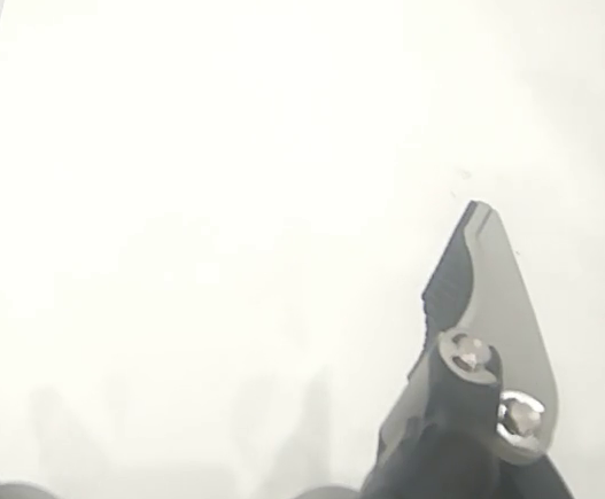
- Of the surface at 586,277 and the surface at 428,67, which one is farther from the camera?
- the surface at 428,67
- Tell me the distance from the viewpoint to the surface at 524,236. Use mm.
- 308 mm
- Which is farther away in this picture, the surface at 154,181 or the surface at 586,412?
- the surface at 154,181
- What's the camera depth reading for the surface at 107,275? Use mm.
- 290 mm
- How far is the surface at 428,67 located from the surface at 107,275? Use mm.
- 239 mm
- Determine the distance from the surface at 154,181 to the surface at 586,277. Use mm.
- 228 mm
- Distance of the surface at 13,408 from the lens? Use mm.
- 256 mm
